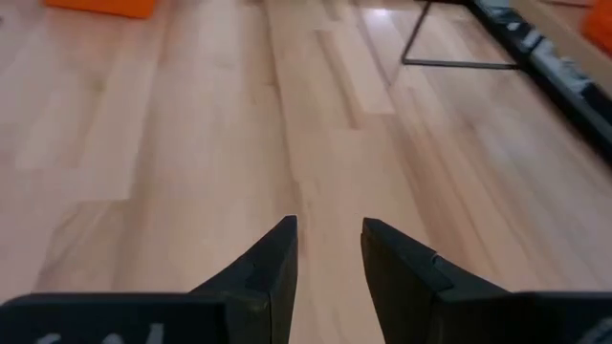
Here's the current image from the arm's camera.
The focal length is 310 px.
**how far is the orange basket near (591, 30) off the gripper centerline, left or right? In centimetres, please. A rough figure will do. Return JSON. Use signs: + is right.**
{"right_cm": 19}

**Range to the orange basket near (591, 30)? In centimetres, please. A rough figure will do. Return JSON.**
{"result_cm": 21}

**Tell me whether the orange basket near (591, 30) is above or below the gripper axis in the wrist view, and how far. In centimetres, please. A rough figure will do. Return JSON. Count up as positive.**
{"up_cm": 7}

